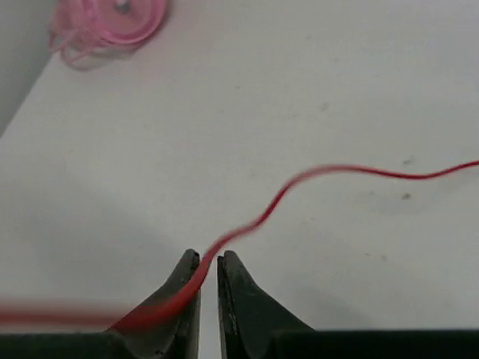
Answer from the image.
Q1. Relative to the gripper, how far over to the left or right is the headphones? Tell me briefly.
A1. Roughly 11.0 cm to the left.

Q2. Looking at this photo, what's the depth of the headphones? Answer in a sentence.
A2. It's roughly 48.8 cm from the lens.

